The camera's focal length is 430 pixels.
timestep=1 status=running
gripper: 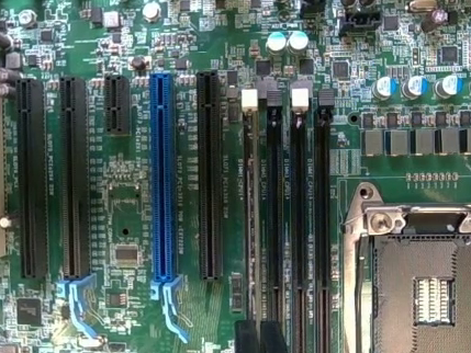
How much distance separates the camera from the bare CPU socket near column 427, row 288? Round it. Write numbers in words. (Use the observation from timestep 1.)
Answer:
Nineteen centimetres.
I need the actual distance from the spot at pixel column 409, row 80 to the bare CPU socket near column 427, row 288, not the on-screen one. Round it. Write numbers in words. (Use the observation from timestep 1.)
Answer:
Nine centimetres.
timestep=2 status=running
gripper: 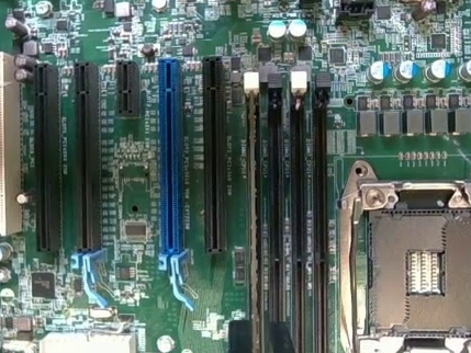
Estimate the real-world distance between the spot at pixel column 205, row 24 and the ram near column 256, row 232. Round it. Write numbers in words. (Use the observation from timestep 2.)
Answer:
Ten centimetres.
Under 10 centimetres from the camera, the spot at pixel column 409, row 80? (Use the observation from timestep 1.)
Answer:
No.
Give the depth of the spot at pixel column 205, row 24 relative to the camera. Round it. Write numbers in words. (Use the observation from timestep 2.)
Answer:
Twenty-one centimetres.
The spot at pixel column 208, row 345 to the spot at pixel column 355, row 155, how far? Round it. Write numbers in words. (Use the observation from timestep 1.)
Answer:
Eleven centimetres.
